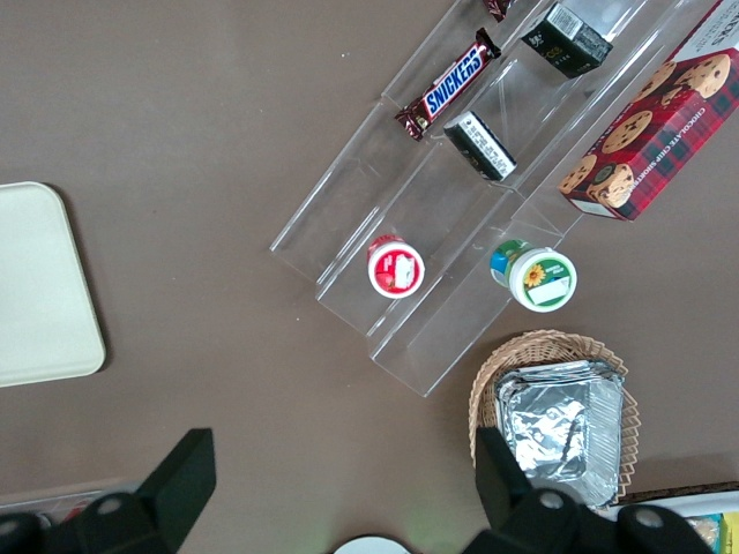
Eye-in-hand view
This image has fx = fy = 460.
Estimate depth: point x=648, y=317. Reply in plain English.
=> 649 mm from the camera.
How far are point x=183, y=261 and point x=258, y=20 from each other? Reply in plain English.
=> That's roughly 305 mm.
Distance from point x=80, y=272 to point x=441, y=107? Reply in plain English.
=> Approximately 486 mm.
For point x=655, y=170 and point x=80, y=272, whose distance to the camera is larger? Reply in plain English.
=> That would be point x=80, y=272.
